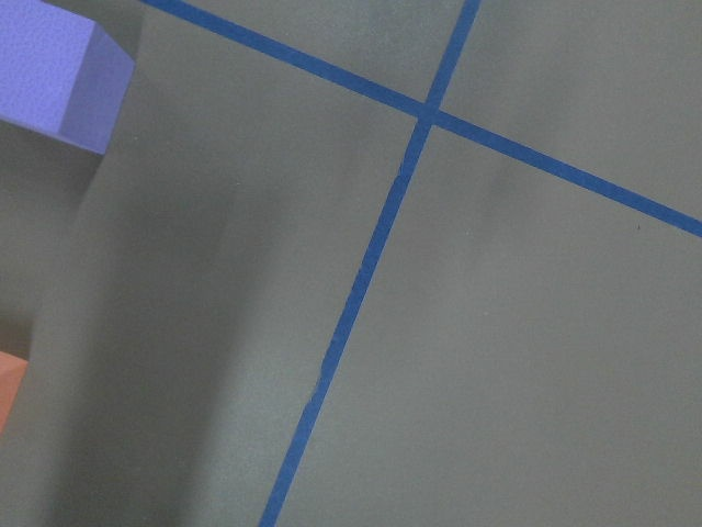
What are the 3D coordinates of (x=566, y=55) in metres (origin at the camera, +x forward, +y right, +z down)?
(0.337, 0.144, -0.138)

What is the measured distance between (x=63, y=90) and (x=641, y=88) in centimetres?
35.5

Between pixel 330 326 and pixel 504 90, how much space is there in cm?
19.3

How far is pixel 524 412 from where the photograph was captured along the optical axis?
346 mm

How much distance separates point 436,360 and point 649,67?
246 millimetres

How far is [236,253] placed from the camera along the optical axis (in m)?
0.32

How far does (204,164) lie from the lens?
0.32m

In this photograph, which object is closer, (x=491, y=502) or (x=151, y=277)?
(x=151, y=277)

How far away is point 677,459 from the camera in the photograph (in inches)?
14.07

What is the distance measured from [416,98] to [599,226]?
0.499 ft

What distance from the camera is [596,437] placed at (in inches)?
13.83

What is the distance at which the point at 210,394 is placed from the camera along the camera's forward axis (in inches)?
12.85

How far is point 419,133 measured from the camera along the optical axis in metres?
0.33

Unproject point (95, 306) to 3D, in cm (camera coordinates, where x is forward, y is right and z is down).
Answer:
(31.8, -16.1, 2.8)

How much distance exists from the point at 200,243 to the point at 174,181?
0.04 metres

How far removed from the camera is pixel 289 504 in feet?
1.10

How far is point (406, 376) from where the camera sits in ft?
1.11

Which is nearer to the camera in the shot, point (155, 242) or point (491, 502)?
point (155, 242)

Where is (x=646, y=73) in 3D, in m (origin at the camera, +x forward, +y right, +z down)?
(0.343, 0.201, -0.128)

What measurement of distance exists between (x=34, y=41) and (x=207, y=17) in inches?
4.08

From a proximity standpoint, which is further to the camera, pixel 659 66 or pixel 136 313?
pixel 659 66
